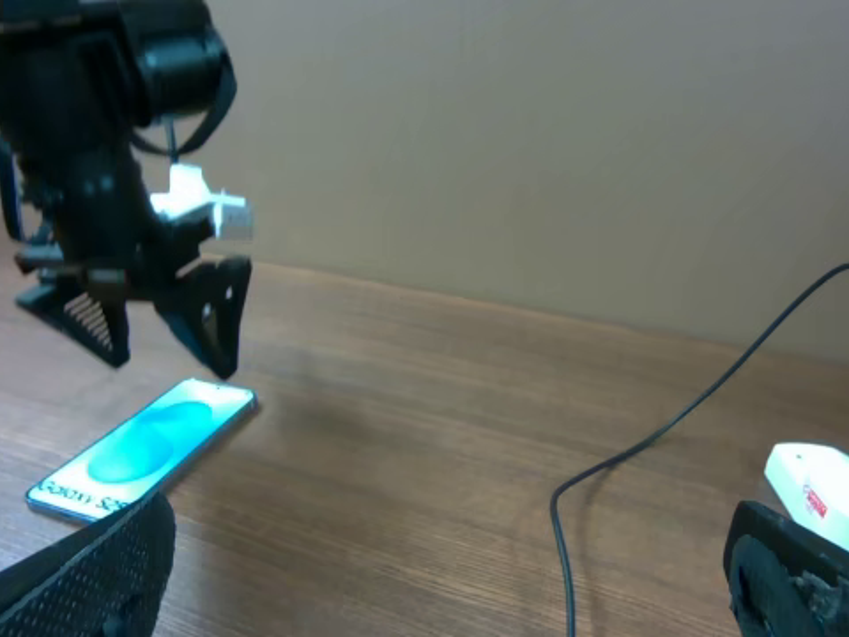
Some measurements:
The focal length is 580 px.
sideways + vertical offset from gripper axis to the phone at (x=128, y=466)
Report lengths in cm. left: 20.6, then down: 16.4
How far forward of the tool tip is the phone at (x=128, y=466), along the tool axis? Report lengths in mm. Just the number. 215
